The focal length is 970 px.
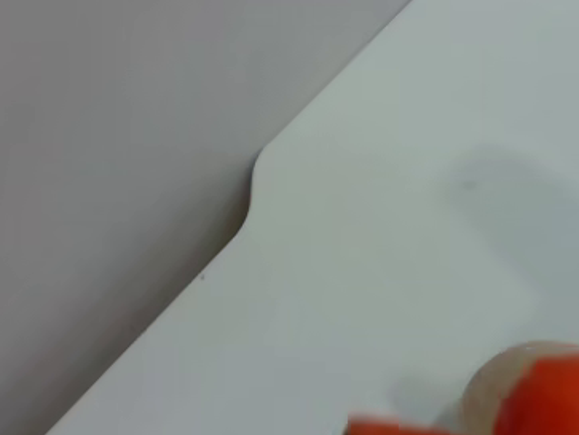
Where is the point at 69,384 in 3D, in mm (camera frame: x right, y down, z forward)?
(-98, 75, 427)

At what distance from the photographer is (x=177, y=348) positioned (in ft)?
1.34

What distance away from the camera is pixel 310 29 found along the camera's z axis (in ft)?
1.58

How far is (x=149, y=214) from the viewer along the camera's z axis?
427mm

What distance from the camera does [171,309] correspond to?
1.386 feet

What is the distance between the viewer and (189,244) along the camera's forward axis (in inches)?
18.36

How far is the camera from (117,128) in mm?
380

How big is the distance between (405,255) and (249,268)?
0.07 meters

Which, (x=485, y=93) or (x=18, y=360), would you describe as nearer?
(x=18, y=360)

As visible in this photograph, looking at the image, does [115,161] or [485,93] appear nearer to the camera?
[115,161]

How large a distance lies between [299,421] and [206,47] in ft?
0.53

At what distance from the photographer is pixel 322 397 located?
0.39 meters

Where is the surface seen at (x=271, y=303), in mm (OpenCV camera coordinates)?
(-8, 38, 423)

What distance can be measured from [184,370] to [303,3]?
18.6 cm

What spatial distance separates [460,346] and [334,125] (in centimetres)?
14.9

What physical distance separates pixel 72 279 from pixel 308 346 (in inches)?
4.02

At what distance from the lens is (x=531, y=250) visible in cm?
43.8

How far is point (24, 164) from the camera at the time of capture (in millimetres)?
342

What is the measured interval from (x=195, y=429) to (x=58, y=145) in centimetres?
12.3

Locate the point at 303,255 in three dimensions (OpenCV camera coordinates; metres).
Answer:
(0.007, 0.017, 0.441)

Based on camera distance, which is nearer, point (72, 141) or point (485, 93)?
point (72, 141)
